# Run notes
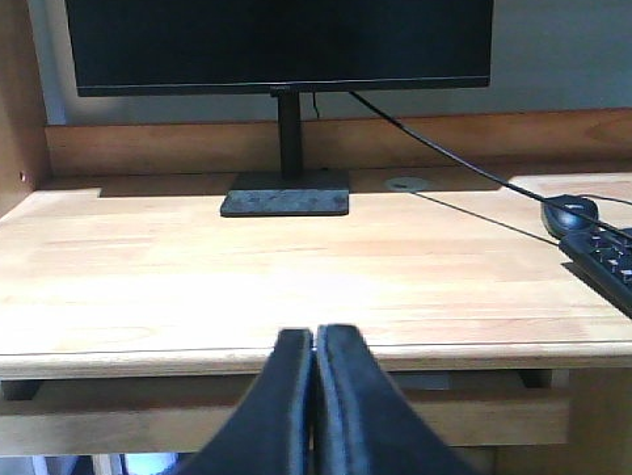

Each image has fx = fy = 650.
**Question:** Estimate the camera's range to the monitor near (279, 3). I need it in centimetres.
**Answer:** about 84.2 cm

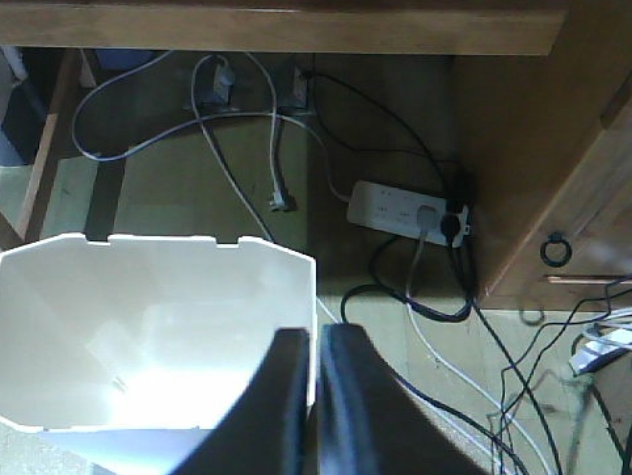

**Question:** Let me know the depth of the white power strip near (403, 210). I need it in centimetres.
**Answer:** about 121.6 cm

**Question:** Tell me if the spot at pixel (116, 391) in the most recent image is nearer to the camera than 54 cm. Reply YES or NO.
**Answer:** NO

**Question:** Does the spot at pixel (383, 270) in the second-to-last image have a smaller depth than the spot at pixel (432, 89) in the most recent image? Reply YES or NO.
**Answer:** YES

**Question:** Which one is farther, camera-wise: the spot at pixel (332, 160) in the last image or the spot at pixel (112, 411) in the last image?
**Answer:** the spot at pixel (332, 160) in the last image

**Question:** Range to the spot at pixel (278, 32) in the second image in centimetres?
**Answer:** about 55.7 cm

